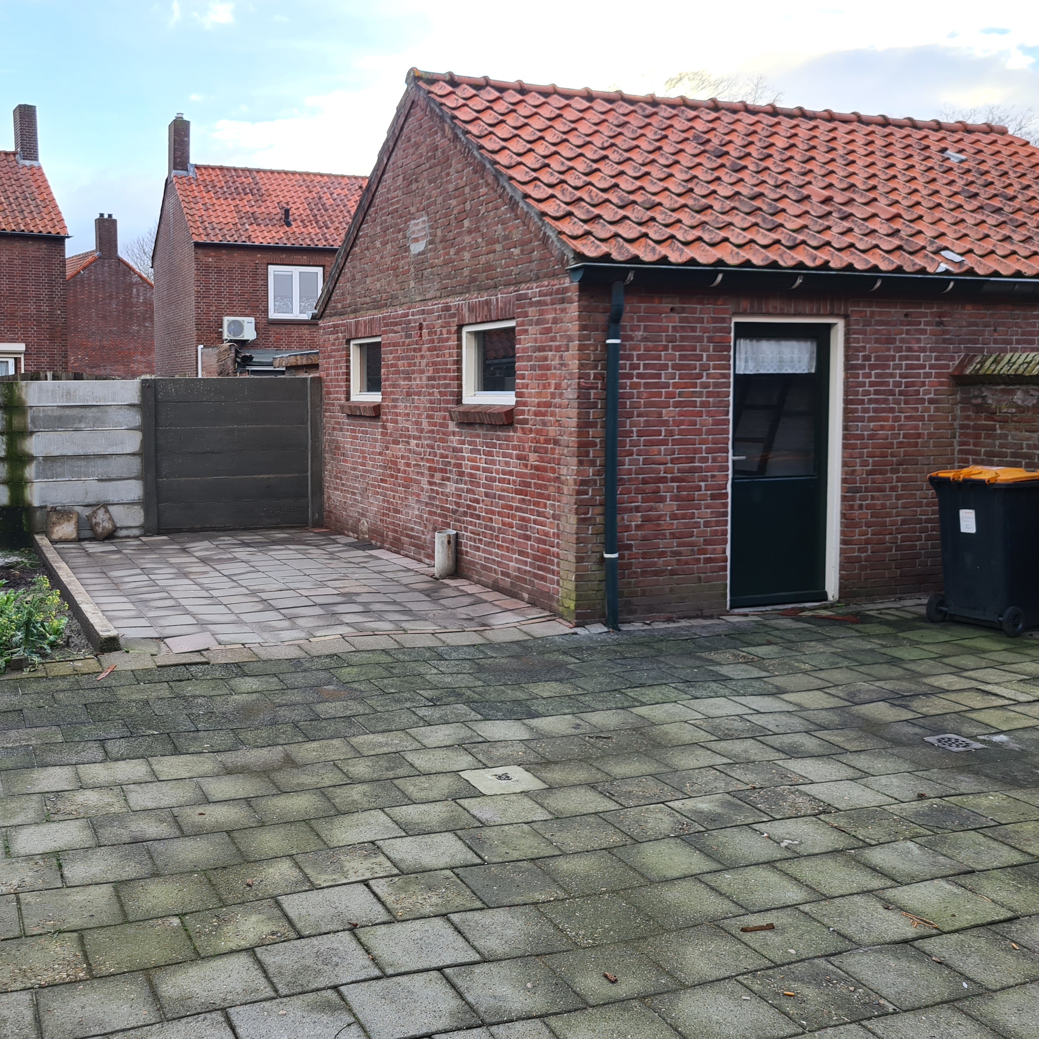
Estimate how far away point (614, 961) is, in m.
3.251
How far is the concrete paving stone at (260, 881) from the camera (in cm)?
384.0
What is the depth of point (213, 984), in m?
3.298
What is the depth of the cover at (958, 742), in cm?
546.2
